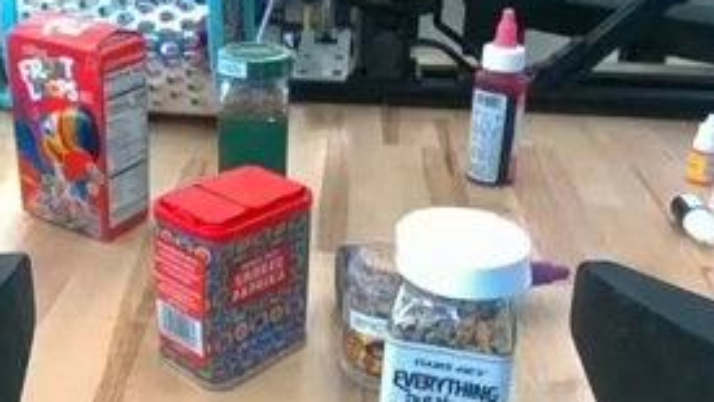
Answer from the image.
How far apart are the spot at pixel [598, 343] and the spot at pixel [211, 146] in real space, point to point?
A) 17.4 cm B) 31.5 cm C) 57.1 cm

C

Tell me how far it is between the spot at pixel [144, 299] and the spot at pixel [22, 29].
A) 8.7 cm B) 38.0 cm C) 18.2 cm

C

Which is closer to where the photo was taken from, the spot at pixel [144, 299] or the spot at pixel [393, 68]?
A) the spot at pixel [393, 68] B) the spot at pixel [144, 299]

B

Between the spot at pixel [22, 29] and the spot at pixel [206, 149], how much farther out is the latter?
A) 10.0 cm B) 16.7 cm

B

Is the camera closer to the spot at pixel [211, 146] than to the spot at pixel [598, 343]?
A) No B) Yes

A

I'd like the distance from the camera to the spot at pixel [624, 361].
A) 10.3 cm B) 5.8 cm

A

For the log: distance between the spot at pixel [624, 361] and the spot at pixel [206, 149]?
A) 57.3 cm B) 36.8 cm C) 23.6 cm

A

